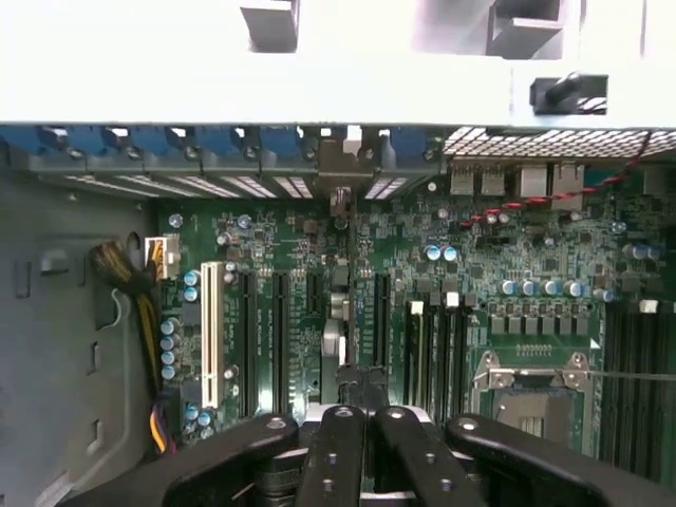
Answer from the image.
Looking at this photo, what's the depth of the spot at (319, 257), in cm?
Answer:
Looks like 25.4 cm.
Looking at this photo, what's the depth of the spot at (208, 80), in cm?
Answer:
Looks like 10.0 cm.
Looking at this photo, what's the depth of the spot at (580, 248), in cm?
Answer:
Looks like 25.4 cm.
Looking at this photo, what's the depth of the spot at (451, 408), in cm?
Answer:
Looks like 25.6 cm.
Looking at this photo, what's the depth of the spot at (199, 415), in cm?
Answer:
Looks like 25.4 cm.
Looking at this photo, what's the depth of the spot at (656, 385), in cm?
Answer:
Looks like 25.8 cm.
